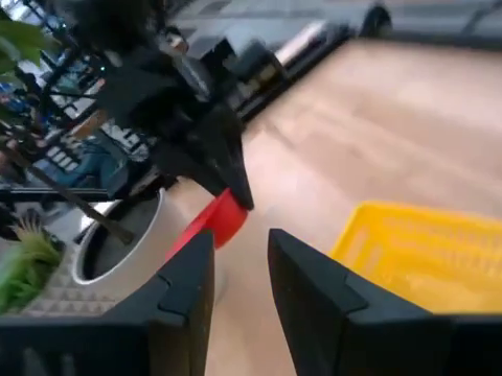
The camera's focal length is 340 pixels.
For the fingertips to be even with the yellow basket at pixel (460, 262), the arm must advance 12.6 centimetres.
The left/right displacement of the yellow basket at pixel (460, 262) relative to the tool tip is 17.6 centimetres right.
